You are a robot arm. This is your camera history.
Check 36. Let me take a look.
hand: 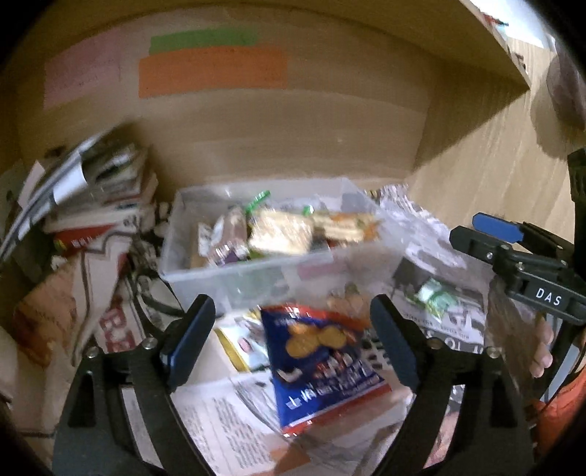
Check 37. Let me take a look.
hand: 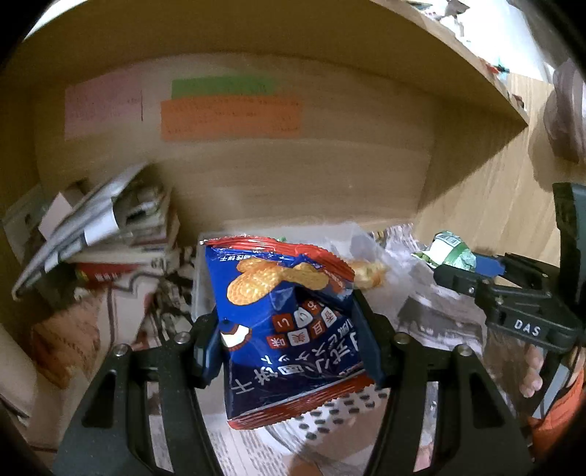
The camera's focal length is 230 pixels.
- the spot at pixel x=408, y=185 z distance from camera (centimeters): 43.9
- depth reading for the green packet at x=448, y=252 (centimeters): 15.5
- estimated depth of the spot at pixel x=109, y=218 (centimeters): 15.4
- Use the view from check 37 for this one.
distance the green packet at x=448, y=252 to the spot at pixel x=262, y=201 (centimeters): 28.4
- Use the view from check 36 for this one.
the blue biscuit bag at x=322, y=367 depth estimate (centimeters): 13.2
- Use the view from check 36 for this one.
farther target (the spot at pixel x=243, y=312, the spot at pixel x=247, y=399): spot at pixel x=243, y=312
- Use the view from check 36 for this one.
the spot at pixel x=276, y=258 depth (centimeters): 18.7
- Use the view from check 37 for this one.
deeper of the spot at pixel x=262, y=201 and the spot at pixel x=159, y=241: spot at pixel x=262, y=201
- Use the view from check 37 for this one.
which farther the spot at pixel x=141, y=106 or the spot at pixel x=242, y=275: spot at pixel x=141, y=106
